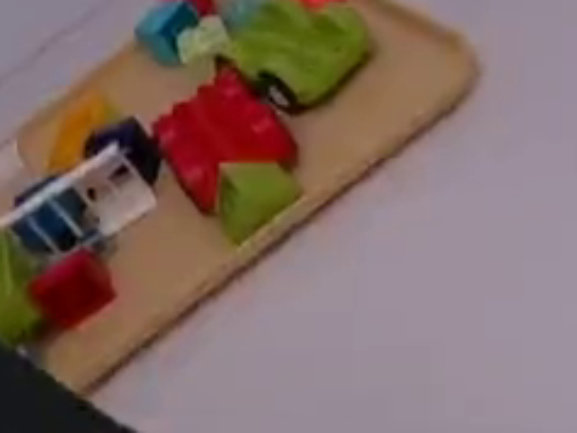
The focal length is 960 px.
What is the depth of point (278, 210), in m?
0.459
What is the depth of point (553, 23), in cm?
47.0
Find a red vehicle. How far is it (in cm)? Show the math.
Location: (220, 125)
Opposite edges: (176, 175), (269, 109)
Size in pixels = √((269 - 176)² + (175 - 109)²) = 114 px
Actual size ≈ 5.9 cm
Depth = focal length × actual size / size in pixels = 960 × 5.9 / 114 = 49.7 cm
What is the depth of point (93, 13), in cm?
76.4
